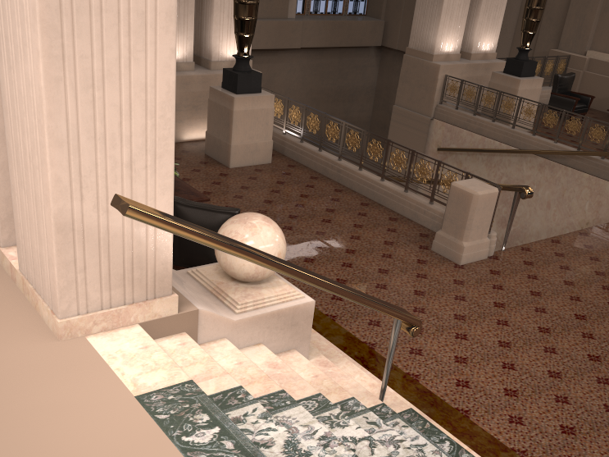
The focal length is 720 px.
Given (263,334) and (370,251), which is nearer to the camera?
(263,334)

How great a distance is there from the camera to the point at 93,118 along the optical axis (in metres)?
3.66

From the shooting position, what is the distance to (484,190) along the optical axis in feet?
25.6

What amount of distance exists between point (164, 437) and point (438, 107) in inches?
465

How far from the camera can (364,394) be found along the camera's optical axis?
495cm

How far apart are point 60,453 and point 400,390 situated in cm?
309

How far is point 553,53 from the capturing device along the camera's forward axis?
17.3 m

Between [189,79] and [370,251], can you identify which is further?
[189,79]

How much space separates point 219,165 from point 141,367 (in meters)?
6.71

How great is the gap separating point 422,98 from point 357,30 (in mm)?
7462

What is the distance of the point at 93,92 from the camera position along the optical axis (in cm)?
362

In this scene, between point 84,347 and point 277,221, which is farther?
point 277,221

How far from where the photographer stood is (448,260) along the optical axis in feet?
26.4

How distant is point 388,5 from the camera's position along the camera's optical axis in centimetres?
2172

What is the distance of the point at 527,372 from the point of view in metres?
6.03

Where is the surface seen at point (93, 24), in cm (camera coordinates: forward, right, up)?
(351, -99, 94)

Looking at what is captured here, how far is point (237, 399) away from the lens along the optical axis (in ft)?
12.6

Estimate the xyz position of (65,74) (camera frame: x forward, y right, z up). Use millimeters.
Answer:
(3506, -1131, 720)

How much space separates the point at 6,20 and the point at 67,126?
0.63 meters

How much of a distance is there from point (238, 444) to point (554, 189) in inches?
401

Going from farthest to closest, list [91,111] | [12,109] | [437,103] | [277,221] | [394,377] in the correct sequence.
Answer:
1. [437,103]
2. [277,221]
3. [394,377]
4. [12,109]
5. [91,111]

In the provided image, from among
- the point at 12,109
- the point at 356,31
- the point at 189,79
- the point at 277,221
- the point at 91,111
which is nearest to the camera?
the point at 91,111

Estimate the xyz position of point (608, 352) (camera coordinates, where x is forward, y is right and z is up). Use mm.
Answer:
(6496, 2730, -1112)
